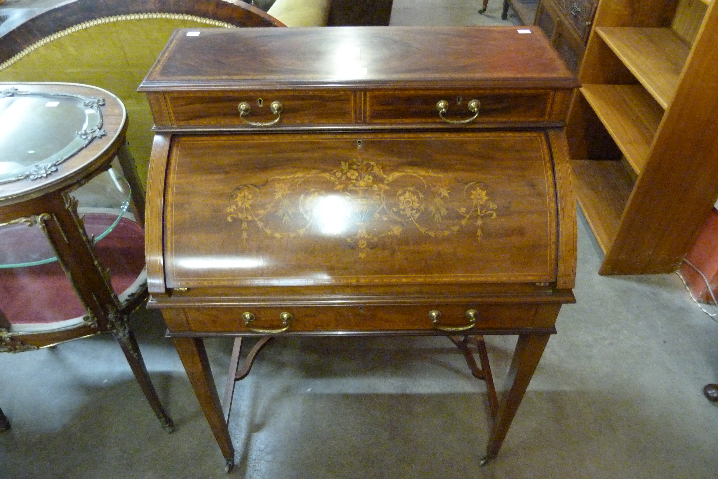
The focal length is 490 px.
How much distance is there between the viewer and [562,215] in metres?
1.06

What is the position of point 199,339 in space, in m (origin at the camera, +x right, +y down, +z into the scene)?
(-0.40, 0.25, 1.23)

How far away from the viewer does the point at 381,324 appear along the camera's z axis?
46.3 inches

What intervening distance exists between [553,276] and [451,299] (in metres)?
0.22

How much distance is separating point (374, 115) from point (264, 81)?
25 centimetres

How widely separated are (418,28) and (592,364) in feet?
4.56

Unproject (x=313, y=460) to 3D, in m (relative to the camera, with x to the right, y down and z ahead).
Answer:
(-0.15, 0.72, 1.61)

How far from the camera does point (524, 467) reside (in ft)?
5.19

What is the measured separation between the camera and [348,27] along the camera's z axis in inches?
52.3

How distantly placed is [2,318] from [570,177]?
1536 mm

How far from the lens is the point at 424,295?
1098mm

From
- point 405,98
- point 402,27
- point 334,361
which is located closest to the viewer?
point 405,98

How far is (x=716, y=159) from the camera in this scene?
1816 millimetres

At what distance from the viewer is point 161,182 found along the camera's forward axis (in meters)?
1.08

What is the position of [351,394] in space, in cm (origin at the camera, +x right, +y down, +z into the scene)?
(-3, 56, 180)

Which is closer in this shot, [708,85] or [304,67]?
[304,67]

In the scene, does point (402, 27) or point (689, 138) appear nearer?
point (402, 27)

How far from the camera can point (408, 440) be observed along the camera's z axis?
1.66 m

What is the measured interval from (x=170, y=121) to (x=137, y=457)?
3.75 ft

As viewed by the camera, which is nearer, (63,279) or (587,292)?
(63,279)

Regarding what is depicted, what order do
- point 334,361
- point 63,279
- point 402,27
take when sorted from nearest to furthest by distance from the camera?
point 402,27, point 63,279, point 334,361

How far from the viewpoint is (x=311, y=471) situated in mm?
1582

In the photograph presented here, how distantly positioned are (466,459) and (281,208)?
3.52ft
